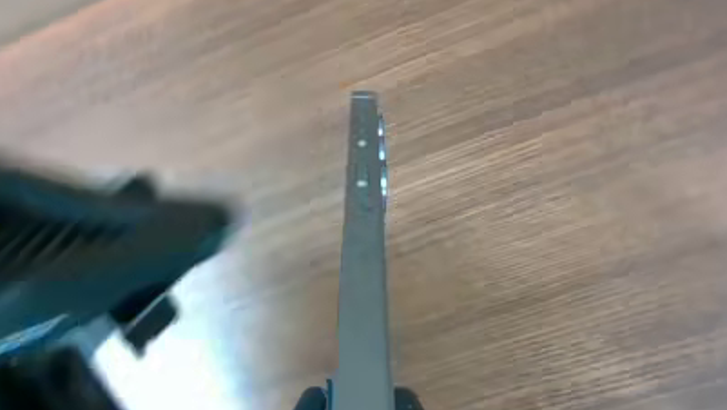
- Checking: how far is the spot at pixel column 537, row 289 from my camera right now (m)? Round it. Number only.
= 0.31
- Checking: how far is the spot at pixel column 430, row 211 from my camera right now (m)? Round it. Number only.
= 0.34
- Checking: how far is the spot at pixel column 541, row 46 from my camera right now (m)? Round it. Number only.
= 0.36
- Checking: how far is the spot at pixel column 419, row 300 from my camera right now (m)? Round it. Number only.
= 0.33
